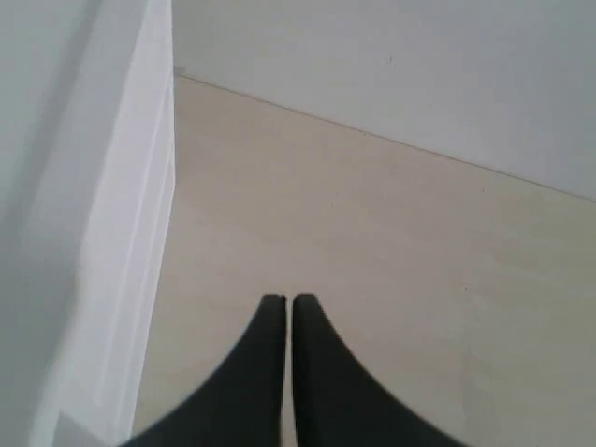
The point at (513,55) and the point at (211,394): which one is nearer to the camera?
[a] the point at (513,55)
[b] the point at (211,394)
[b] the point at (211,394)
At what distance from the camera does the point at (455,234) appear?
[a] 7.8 in
[b] 29.2 in
[c] 12.1 in
[d] 18.8 in
[d] 18.8 in
Does the point at (399,349) lie beyond 7 in of the camera?
[a] No
[b] Yes
[b] Yes
So how far away from us is the point at (340,201) in this picture?
[a] 18.5 in
[b] 27.4 in
[a] 18.5 in
Work out which of the point at (400,411) and the point at (143,363) is closer to the camera.
[a] the point at (143,363)
[b] the point at (400,411)
[b] the point at (400,411)
Tell me the distance between the point at (399,349) and the point at (400,411).
[a] 28.0 in
[b] 13.7 in
[c] 116.9 in
[d] 57.2 in
[b] 13.7 in
